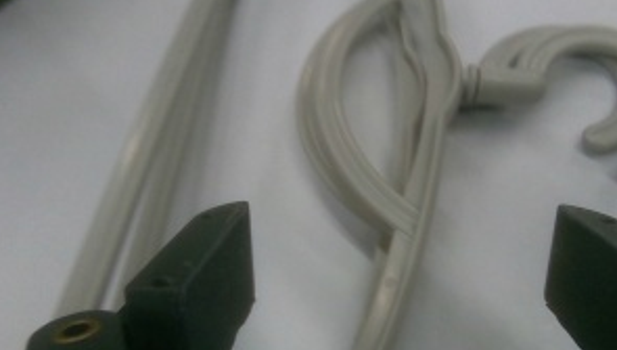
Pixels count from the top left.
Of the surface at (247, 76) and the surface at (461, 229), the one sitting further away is the surface at (247, 76).
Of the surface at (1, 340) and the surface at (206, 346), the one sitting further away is the surface at (1, 340).
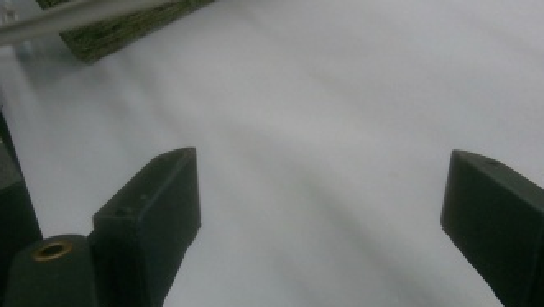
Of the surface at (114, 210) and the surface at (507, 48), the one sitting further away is the surface at (507, 48).
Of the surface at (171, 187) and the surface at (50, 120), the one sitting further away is the surface at (50, 120).
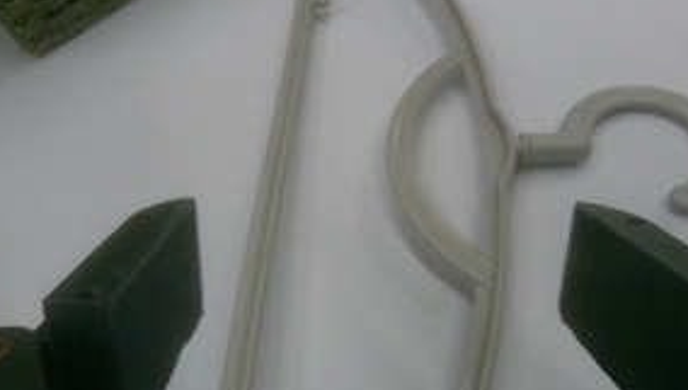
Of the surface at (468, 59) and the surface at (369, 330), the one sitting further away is the surface at (468, 59).
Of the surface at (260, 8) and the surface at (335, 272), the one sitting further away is the surface at (260, 8).
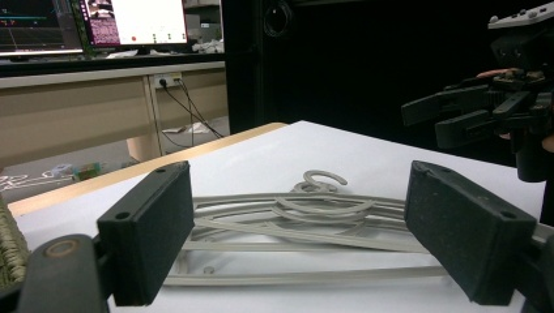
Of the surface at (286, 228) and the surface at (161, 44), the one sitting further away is the surface at (161, 44).
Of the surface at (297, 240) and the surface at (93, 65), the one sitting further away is the surface at (93, 65).
